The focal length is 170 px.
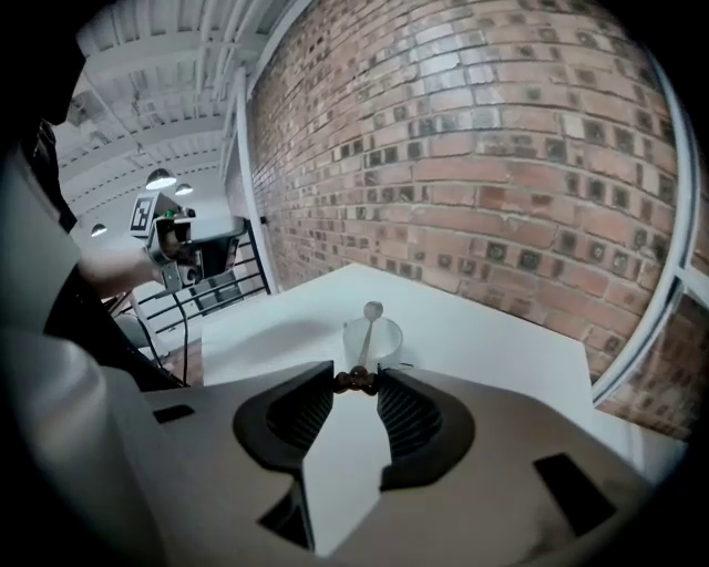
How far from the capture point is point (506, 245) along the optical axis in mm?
299

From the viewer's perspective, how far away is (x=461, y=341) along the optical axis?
0.294m

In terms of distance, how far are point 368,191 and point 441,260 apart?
1.132 feet

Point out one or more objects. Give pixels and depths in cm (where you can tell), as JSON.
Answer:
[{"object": "thin metal spoon", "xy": [365, 346]}, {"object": "cup", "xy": [388, 341], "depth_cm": 25.0}]

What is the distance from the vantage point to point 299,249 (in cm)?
117.1

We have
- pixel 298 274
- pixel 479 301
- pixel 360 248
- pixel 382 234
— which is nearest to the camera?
pixel 479 301

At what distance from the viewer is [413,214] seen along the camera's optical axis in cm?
45.6

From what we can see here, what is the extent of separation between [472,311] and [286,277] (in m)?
1.701

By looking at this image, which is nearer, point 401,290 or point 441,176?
point 441,176

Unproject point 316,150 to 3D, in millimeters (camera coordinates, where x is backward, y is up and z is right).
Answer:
(-660, 616, -179)

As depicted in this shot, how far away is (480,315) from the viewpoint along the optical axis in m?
0.352

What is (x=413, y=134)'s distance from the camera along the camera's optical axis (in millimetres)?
354

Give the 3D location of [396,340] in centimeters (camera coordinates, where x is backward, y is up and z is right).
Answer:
(-23.1, -8.9, 6.2)

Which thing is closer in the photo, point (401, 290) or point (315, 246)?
point (401, 290)

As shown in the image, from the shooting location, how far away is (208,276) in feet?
0.720

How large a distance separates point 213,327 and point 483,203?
78.2 centimetres

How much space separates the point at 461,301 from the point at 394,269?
0.251 meters

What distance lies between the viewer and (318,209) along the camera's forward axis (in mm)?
819
